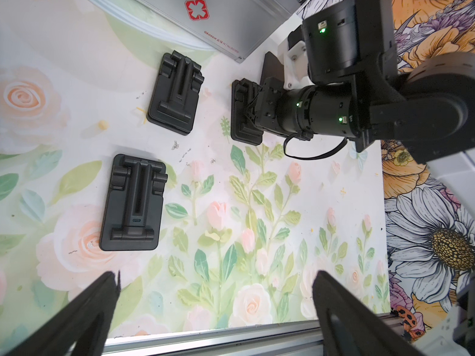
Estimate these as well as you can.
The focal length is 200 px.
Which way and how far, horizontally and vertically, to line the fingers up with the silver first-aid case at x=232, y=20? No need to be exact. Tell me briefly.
The move is 0.03 meters right and 0.14 meters up.
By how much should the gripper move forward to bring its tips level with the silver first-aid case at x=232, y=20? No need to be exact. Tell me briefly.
Roughly 0.34 meters.
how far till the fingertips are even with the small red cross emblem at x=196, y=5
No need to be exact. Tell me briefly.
The small red cross emblem at x=196, y=5 is 0.33 meters ahead.
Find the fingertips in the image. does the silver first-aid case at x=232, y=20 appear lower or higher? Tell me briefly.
The silver first-aid case at x=232, y=20 is higher in the image.
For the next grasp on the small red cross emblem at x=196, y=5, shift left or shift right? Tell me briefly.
Left for the small red cross emblem at x=196, y=5.
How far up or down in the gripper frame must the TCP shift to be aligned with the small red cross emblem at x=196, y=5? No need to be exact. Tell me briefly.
0.16 meters up in the tool frame.
